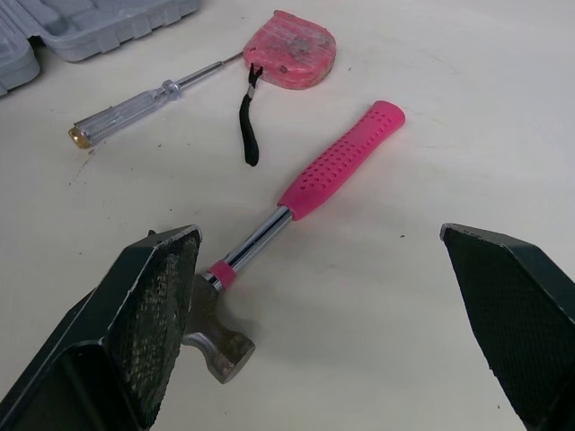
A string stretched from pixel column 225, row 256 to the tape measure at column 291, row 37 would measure 0.165 meters.
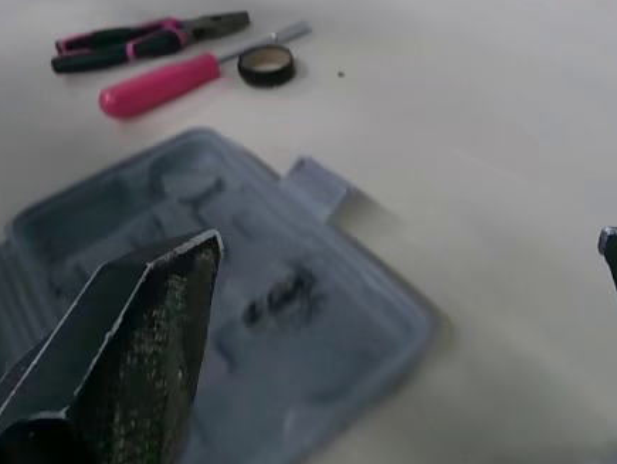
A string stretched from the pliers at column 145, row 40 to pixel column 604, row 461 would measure 0.412 meters.
